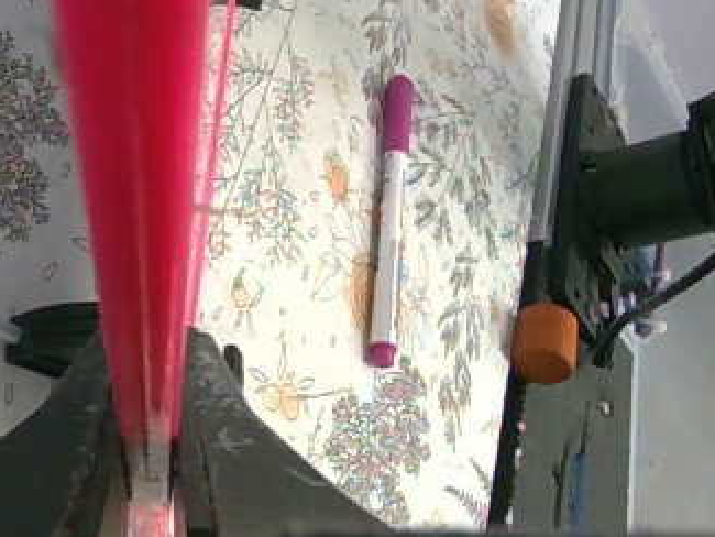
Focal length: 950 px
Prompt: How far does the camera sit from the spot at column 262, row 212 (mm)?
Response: approx. 349 millimetres

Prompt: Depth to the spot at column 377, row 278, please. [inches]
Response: approx. 16.0 inches

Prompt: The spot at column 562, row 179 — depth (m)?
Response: approx. 0.602 metres

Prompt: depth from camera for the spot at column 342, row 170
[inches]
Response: approx. 15.8 inches

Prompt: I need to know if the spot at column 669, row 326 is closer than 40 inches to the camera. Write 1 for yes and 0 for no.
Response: 1

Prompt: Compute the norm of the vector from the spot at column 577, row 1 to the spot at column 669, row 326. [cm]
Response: approx. 24.2 centimetres

